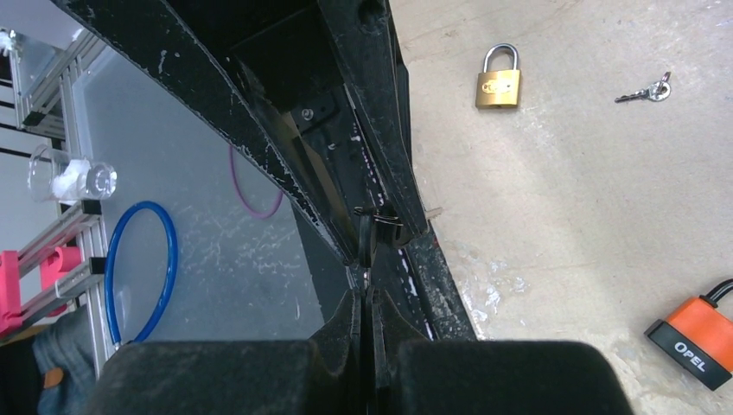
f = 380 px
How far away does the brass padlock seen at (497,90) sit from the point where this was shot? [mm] around 330 mm
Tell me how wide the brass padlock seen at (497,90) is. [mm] around 35 mm
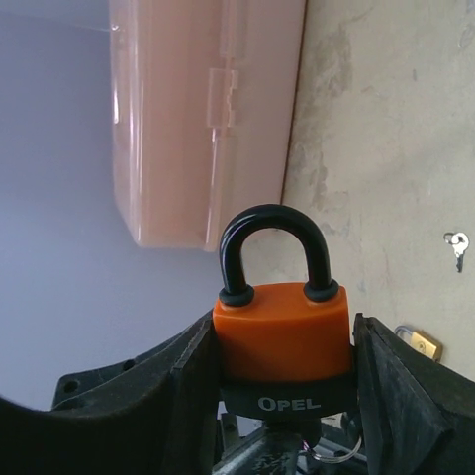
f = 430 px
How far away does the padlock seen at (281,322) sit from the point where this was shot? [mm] around 125 mm
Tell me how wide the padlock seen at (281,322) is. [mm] around 40 mm
